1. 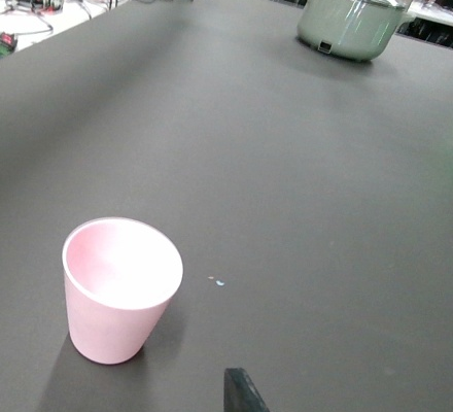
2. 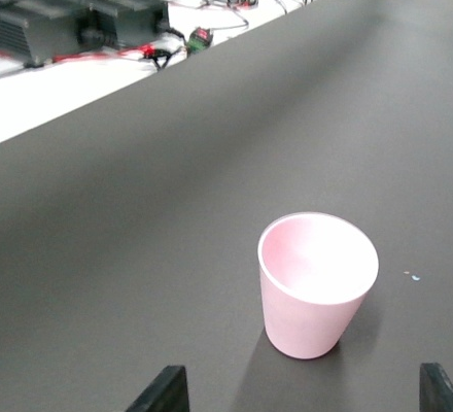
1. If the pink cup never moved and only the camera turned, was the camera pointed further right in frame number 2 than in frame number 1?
no
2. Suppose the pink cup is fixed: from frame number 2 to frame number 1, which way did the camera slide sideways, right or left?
right
